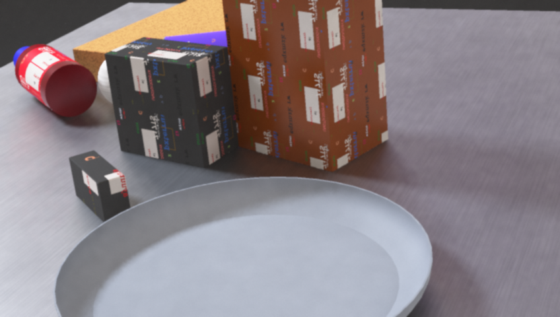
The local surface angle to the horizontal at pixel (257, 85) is 90 degrees.
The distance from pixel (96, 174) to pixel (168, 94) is 102 mm.
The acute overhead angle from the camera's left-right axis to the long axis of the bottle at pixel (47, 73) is 58 degrees.
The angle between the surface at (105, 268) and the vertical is 66 degrees.
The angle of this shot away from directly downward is 66 degrees.
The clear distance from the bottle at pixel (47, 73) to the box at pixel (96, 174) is 177 mm.
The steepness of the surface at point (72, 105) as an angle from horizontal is 90 degrees.
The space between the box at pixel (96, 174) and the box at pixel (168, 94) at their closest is 64 mm.
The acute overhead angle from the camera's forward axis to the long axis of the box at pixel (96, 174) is 29 degrees.
